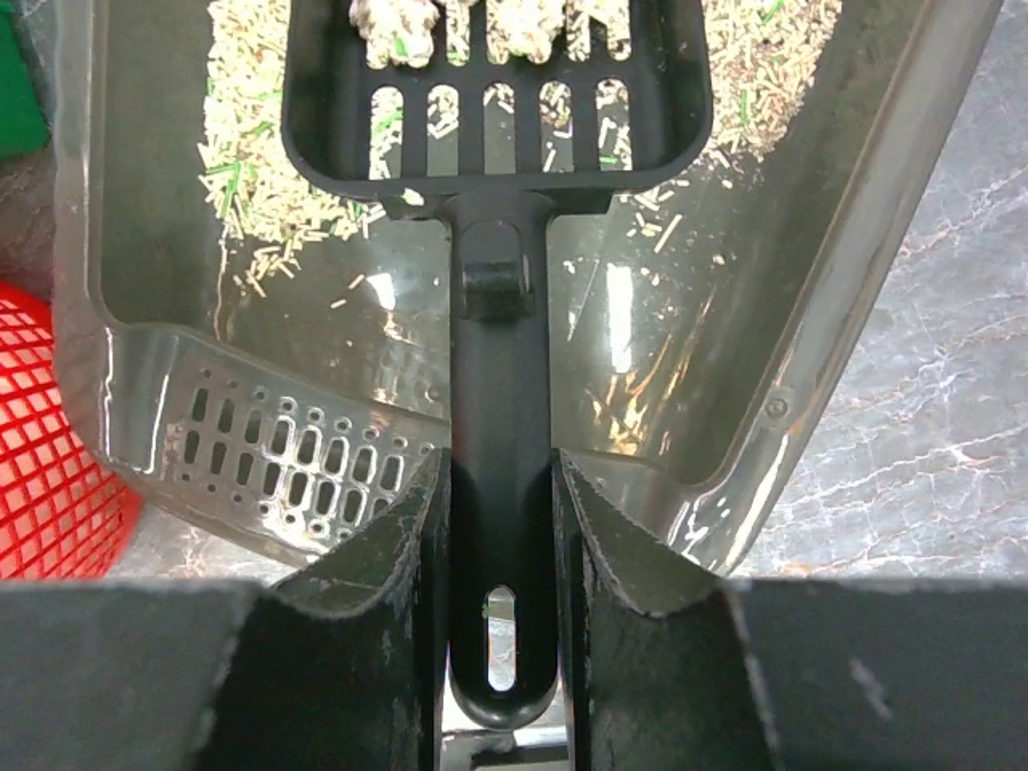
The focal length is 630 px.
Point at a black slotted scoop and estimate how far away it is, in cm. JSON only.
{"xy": [498, 216], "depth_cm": 13.7}
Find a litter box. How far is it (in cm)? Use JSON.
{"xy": [273, 418], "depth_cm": 21.8}
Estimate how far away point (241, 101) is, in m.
0.249
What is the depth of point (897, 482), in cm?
27.8
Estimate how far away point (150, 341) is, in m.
0.208
